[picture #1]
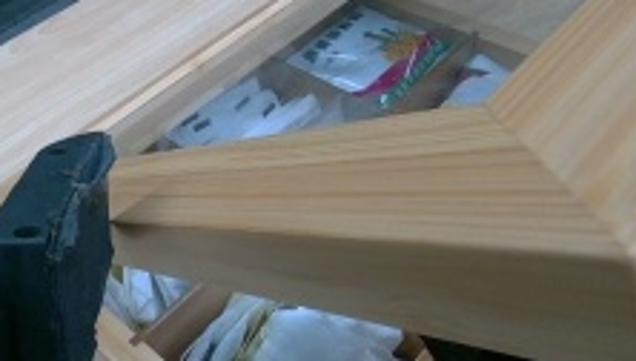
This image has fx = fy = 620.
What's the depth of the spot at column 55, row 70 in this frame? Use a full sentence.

The camera sees the spot at column 55, row 70 at a depth of 40.8 cm.

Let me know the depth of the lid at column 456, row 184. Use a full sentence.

The range from the camera to the lid at column 456, row 184 is 7.8 cm.

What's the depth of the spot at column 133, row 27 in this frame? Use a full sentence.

The distance between the lens and the spot at column 133, row 27 is 44.5 cm.

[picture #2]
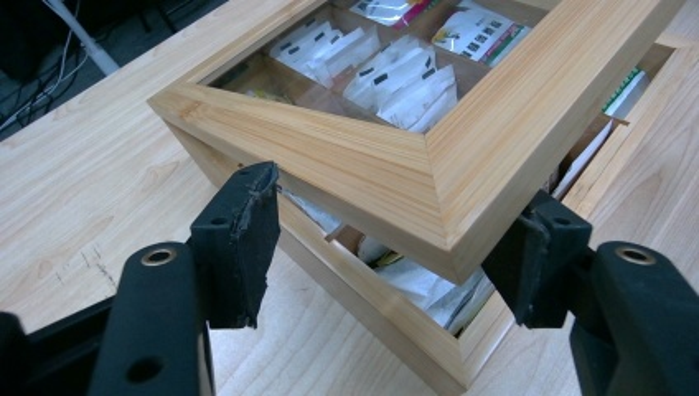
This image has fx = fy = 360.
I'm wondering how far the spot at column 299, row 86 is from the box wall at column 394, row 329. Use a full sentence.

Measured point to point, the box wall at column 394, row 329 and the spot at column 299, row 86 are 16.6 cm apart.

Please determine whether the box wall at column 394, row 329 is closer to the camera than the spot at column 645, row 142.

Yes.

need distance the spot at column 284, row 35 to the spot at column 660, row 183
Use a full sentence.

distance from the spot at column 284, row 35 to the spot at column 660, row 183 is roughly 27.6 cm

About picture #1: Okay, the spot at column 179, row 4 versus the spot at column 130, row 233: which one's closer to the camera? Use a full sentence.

Of the two, the spot at column 179, row 4 and the spot at column 130, row 233, the one nearest the camera is the spot at column 130, row 233.

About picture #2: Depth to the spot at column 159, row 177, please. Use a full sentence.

Seen from the camera, the spot at column 159, row 177 lies at a depth of 29.8 cm.

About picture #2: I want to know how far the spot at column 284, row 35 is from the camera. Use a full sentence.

The scene depth at the spot at column 284, row 35 is 25.8 cm.

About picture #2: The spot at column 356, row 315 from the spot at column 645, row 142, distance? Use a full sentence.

The direct distance between the spot at column 356, row 315 and the spot at column 645, row 142 works out to 23.8 cm.

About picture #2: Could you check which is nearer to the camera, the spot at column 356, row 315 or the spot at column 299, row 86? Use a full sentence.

Of the spot at column 356, row 315 and the spot at column 299, row 86, the lower depth value goes to the spot at column 356, row 315.

